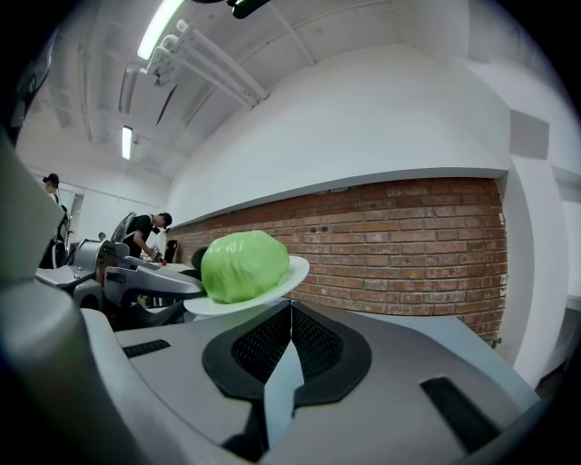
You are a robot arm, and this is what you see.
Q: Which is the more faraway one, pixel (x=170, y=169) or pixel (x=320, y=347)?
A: pixel (x=170, y=169)
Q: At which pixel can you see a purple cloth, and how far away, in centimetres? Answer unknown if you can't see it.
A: unknown
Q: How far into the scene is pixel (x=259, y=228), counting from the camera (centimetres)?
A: approximately 103.9 centimetres
